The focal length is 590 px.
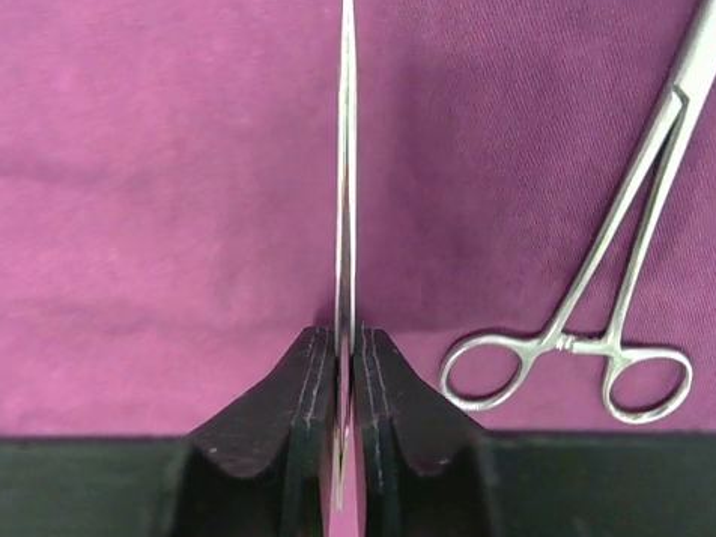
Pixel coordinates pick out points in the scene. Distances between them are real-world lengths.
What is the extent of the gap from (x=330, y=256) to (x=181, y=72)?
0.176 ft

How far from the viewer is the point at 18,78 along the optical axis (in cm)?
12.0

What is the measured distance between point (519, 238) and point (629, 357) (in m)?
0.050

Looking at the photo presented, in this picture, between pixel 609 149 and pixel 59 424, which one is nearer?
pixel 609 149

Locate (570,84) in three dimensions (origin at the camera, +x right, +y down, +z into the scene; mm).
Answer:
(43, -37, 120)

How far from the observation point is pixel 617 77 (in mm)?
120

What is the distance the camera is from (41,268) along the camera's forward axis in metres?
0.147

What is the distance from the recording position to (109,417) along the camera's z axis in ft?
0.584

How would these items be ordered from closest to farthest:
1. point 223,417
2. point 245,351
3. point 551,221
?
1. point 223,417
2. point 551,221
3. point 245,351

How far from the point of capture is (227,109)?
4.86 inches

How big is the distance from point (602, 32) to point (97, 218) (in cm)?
11.7

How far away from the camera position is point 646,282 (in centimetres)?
14.9

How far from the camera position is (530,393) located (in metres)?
0.171

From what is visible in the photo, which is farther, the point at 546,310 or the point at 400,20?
the point at 546,310

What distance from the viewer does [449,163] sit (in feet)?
0.428

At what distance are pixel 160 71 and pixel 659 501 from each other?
0.117 m

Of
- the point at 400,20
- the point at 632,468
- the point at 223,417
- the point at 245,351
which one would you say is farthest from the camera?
the point at 245,351

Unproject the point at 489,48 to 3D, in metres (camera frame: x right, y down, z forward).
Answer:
(0.026, -0.043, 0.116)

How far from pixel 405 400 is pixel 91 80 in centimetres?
9.0

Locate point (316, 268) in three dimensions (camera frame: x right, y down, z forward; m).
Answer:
(-0.010, 0.000, 0.146)

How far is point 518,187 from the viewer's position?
134 millimetres

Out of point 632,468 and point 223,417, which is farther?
point 223,417

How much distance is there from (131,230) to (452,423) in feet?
0.307
